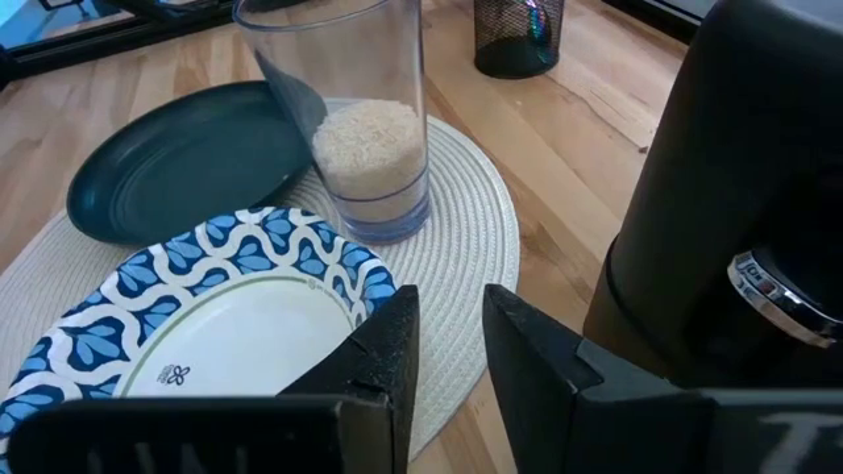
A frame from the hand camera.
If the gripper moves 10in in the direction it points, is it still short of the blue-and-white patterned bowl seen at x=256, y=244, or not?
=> no
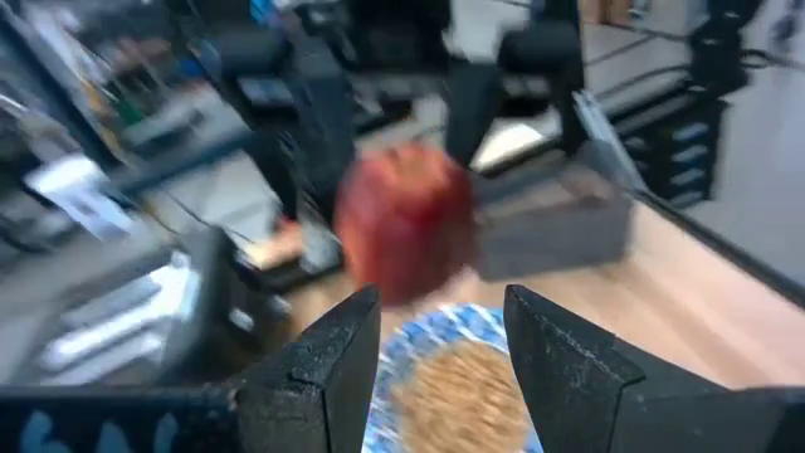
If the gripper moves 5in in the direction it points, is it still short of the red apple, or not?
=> no
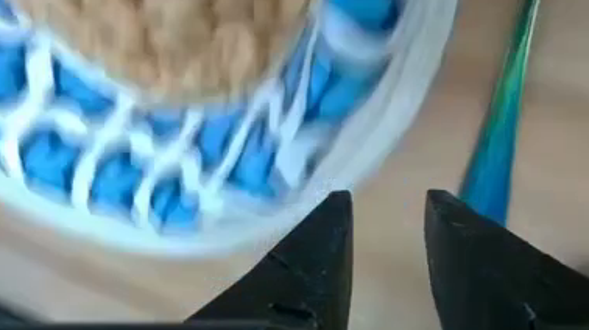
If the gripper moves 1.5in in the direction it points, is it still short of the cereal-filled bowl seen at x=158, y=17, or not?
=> yes
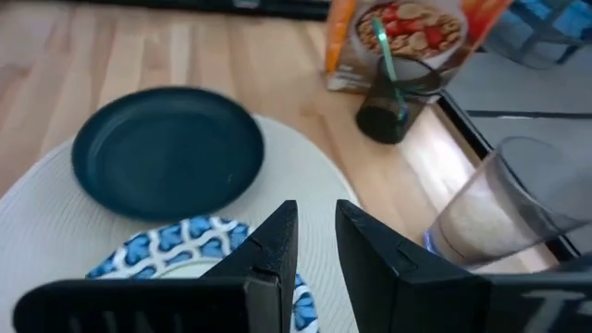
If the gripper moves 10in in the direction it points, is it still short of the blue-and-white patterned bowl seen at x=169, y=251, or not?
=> no
